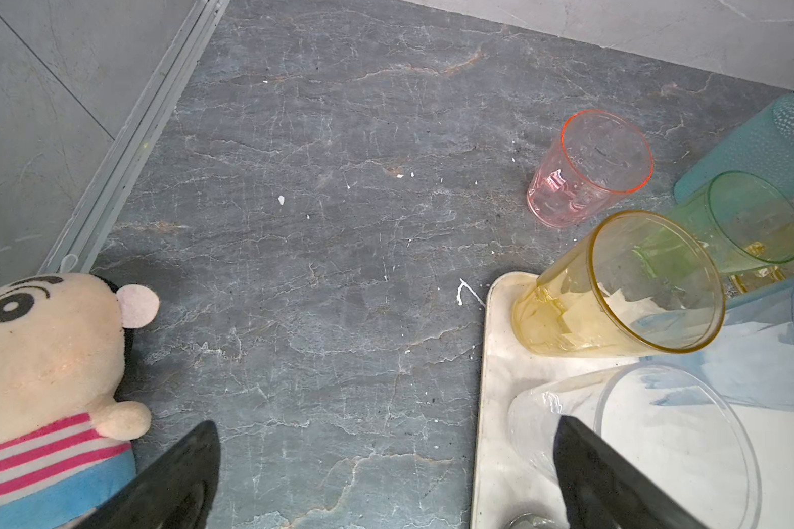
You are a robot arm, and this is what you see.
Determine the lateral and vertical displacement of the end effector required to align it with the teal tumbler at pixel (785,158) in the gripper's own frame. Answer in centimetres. right: 34.5 centimetres and up: 2.3 centimetres
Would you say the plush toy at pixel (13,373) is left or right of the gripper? left
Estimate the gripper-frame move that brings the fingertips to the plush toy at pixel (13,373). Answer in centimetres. left: 22.5 centimetres, down: 6.5 centimetres and forward: 8.9 centimetres
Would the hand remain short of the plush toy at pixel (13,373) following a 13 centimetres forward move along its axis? no
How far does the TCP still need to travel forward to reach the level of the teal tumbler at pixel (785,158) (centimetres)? 23.4 centimetres
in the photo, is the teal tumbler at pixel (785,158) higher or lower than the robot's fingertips higher
